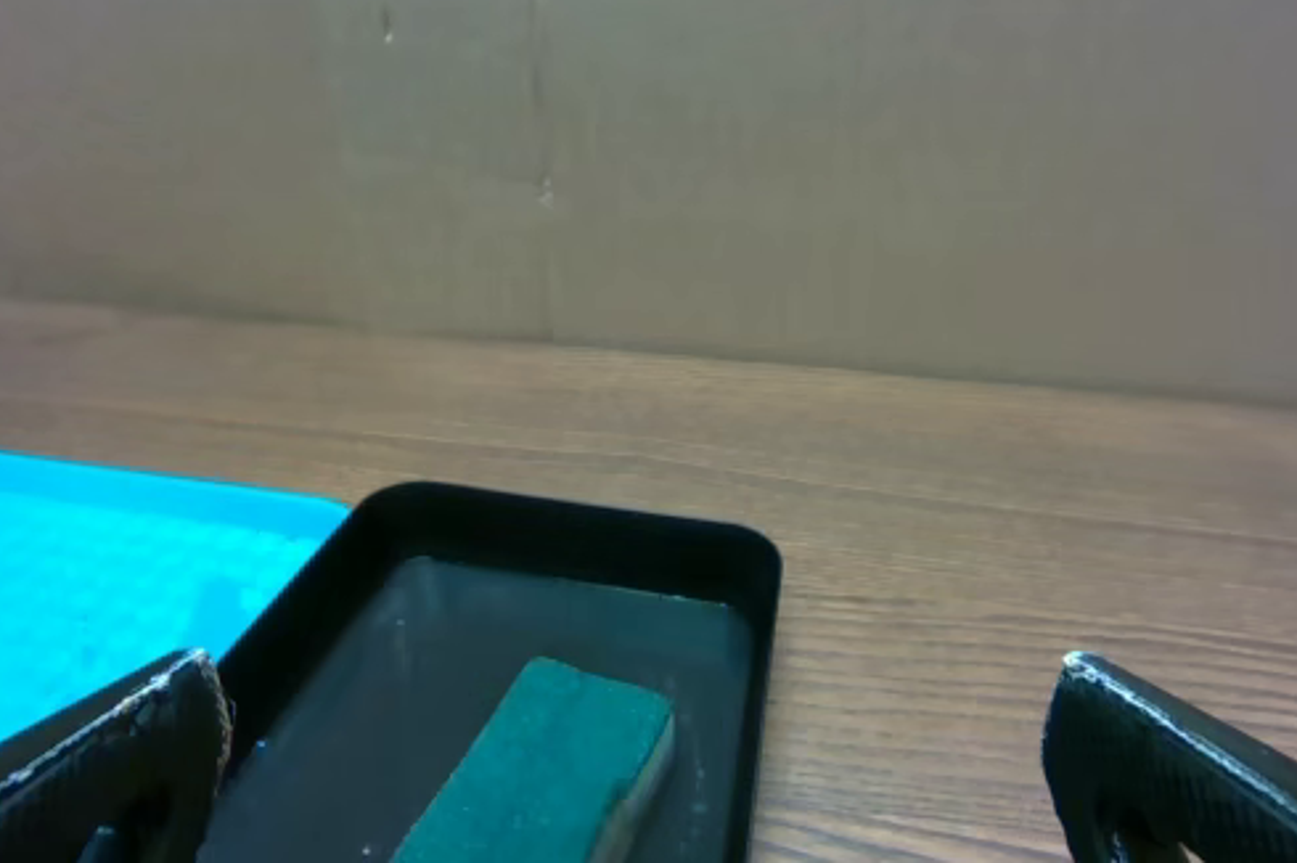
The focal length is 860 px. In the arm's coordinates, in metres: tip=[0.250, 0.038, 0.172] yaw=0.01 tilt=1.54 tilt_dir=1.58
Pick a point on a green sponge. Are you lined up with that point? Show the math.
Green sponge: pixel (551, 784)
Spot straight below the gripper: below the image
Error right in the image ≈ -0.023 m
Error up in the image ≈ 0.110 m
Image right, in the arm's axes = (cos(yaw), sin(yaw)) = (cos(0.01), sin(0.01)) = (1.000, 0.010)
Image up, in the arm's axes = (-sin(yaw), cos(yaw)) = (-0.010, 1.000)
Move = error right × image right + error up × image up = -0.023 × (1.000, 0.010) + 0.110 × (-0.010, 1.000) = (-0.024, 0.110) m
Goal = tip + move = (0.250, 0.038) + (-0.024, 0.110) = (0.226, 0.148) m
Distance to move = √((-0.024)² + 0.110²) = 0.113 m
Lined up (within 0.02 m)? 0.113 ≥ 0.02, so no
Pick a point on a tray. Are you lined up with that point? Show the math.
Tray: pixel (464, 581)
Spot straight below the gripper: below the image
Error right in the image ≈ -0.076 m
Error up in the image ≈ 0.241 m
Image right, in the arm's axes = (cos(yaw), sin(yaw)) = (cos(0.01), sin(0.01)) = (1.000, 0.010)
Image up, in the arm's axes = (-sin(yaw), cos(yaw)) = (-0.010, 1.000)
Move = error right × image right + error up × image up = -0.076 × (1.000, 0.010) + 0.241 × (-0.010, 1.000) = (-0.078, 0.240) m
Goal = tip + move = (0.250, 0.038) + (-0.078, 0.240) = (0.172, 0.278) m
Distance to move = √((-0.078)² + 0.240²) = 0.252 m
Lined up (within 0.02 m)? 0.252 ≥ 0.02, so no
